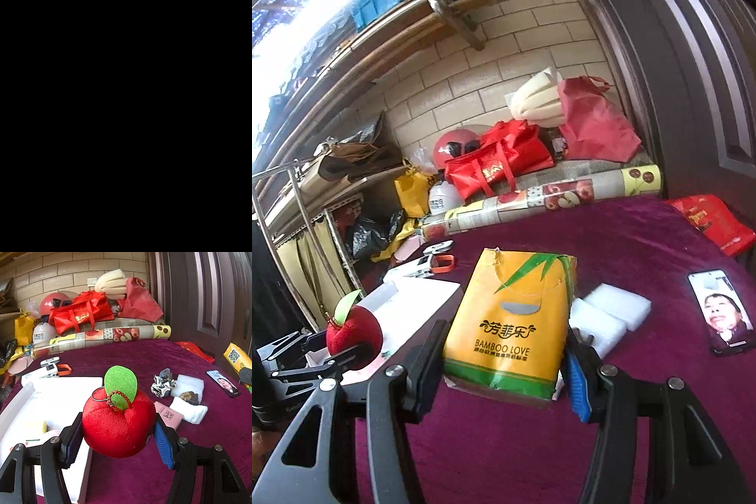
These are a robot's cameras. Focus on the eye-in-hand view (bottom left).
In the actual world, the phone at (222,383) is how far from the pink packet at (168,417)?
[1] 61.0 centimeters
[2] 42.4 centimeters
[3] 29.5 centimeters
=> [3] 29.5 centimeters
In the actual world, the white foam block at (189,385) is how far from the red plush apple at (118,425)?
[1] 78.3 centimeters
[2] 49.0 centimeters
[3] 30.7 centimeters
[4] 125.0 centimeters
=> [3] 30.7 centimeters
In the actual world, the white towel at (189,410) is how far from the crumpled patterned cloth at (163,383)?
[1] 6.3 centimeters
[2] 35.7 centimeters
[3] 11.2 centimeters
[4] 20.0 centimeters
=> [3] 11.2 centimeters
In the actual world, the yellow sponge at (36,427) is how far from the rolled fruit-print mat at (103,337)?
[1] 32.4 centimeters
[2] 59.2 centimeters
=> [2] 59.2 centimeters
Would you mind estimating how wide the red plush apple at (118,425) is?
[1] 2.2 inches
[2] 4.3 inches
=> [1] 2.2 inches
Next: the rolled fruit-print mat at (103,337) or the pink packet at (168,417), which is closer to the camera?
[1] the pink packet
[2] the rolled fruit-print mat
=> [1] the pink packet
